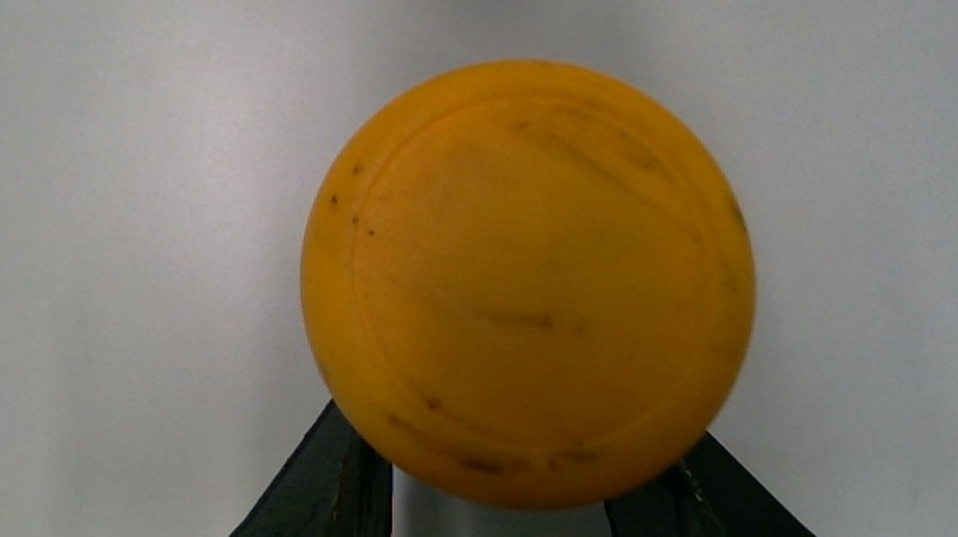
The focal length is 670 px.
object width the yellow button:
44 millimeters
the yellow button depth from viewpoint:
62 millimeters
